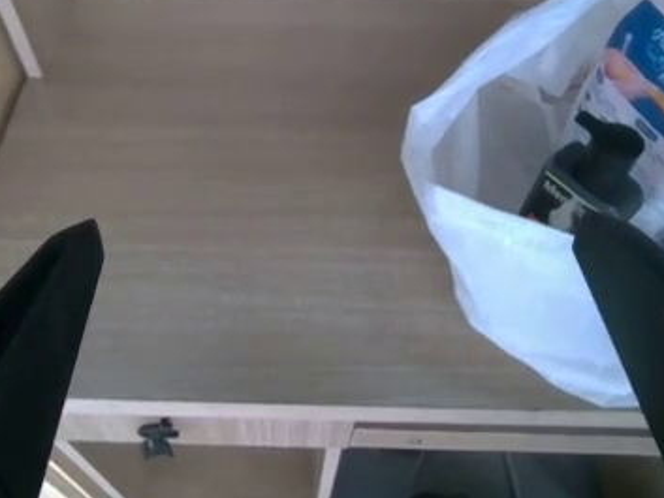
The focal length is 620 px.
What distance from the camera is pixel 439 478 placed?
1.086 metres

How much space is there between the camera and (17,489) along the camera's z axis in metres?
0.088

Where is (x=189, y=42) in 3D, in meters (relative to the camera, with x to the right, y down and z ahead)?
(-0.147, -0.208, 0.625)

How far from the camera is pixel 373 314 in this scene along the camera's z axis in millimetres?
461

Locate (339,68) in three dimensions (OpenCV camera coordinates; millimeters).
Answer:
(4, -175, 618)

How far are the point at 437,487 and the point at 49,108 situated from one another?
86.4 centimetres

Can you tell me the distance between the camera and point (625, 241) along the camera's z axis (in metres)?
0.118

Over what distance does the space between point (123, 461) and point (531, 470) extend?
2.298 ft

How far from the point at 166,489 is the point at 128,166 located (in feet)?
1.935

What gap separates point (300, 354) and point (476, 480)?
77.7cm

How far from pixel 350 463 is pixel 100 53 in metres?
0.791

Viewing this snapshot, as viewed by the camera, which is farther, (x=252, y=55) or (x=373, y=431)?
(x=252, y=55)

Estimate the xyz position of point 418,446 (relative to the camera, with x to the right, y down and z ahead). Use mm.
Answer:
(73, 174, 553)

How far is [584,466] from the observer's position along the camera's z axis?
3.685ft

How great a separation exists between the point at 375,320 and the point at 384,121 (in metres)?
0.208

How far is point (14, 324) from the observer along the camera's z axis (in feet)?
0.305

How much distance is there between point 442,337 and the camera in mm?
454

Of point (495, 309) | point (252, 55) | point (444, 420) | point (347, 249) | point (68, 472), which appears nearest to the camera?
point (495, 309)

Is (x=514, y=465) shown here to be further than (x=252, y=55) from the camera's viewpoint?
Yes

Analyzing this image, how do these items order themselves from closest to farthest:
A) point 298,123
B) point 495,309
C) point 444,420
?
point 495,309 < point 444,420 < point 298,123

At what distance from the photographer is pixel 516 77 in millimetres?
560

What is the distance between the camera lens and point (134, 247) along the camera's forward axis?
477mm

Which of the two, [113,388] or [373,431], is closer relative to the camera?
[113,388]
